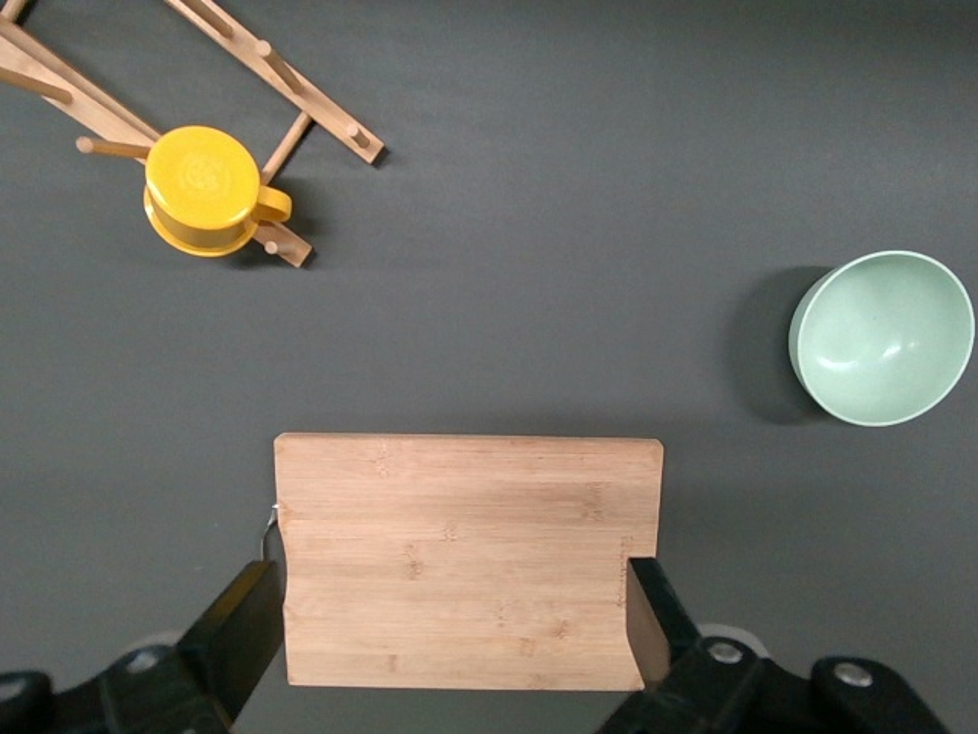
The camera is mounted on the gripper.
How far is it, along the gripper's heading, from the fingertips to the wooden board @ [456, 561] (centimeters)? Spell it out.
Answer:
Thirty-four centimetres.
Which way should the end effector shift to line up with the wooden board @ [456, 561], left or right?
Answer:
Left.
